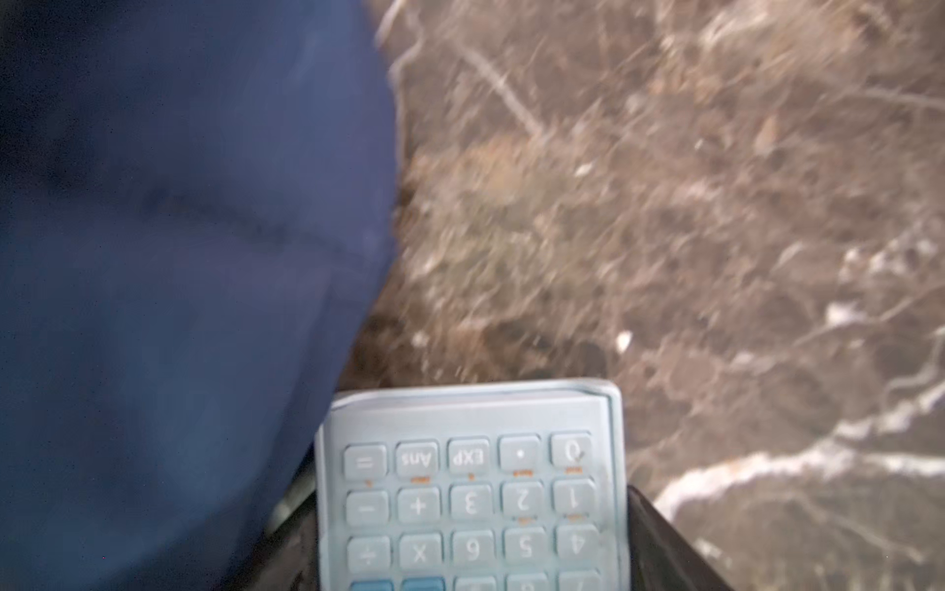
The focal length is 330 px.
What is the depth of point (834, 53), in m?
0.10
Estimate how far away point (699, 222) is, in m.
0.10
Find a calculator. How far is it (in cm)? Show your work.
Location: (468, 461)
Edges: (316, 496), (625, 484)
Apparent span = sqrt((625 - 316)^2 + (496 - 484)^2) = 309 px
True span: about 7.6 cm
Depth = focal length * true span / apparent span = 330 * 7.6 / 309 = 8.1 cm
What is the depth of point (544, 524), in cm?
8.2
